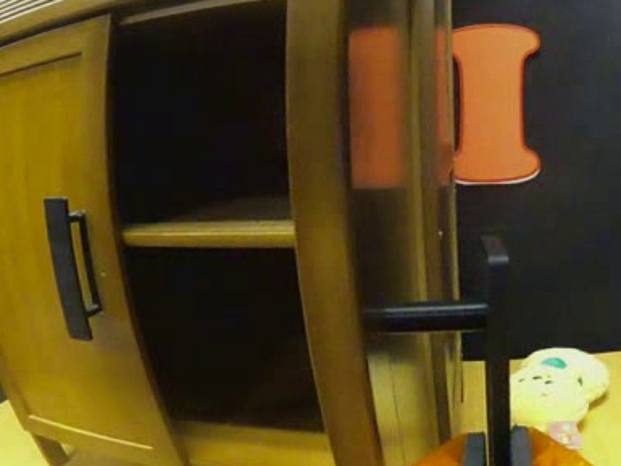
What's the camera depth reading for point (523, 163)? 86.9 centimetres
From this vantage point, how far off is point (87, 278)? 47.1 centimetres
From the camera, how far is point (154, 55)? 54.3 centimetres
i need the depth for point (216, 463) 51.1 centimetres
